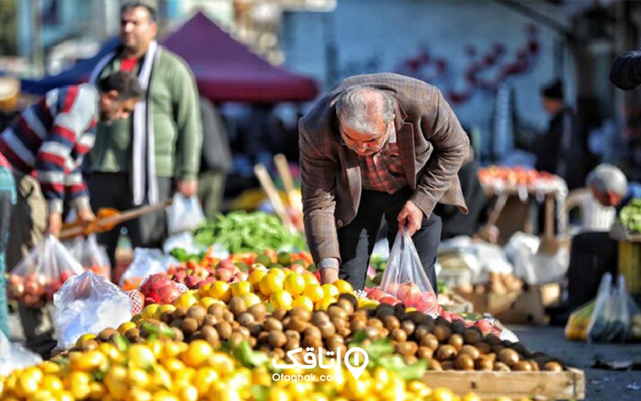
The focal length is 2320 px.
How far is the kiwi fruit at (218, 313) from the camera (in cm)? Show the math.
Edge pixels: (207, 311), (227, 311)
True span ≈ 7.2 cm
Apparent span = 227 − 207 = 20 px
Distance = focal length × true span / apparent span = 2320 × 7.2 / 20 = 835.2 cm
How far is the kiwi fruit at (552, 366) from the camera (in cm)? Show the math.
Edge pixels: (543, 366), (562, 367)
True span ≈ 6.8 cm
Apparent span = √((562 − 543)² + (367 − 366)²) = 19 px
Distance = focal length × true span / apparent span = 2320 × 6.8 / 19 = 830.3 cm
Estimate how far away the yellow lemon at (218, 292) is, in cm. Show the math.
Edge pixels: (208, 291), (231, 291)
True span ≈ 9.3 cm
Apparent span = 231 − 208 = 23 px
Distance = focal length × true span / apparent span = 2320 × 9.3 / 23 = 938.1 cm
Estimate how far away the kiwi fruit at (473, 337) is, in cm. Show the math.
Edge pixels: (462, 336), (481, 336)
True span ≈ 6.8 cm
Apparent span = 481 − 462 = 19 px
Distance = focal length × true span / apparent span = 2320 × 6.8 / 19 = 830.3 cm
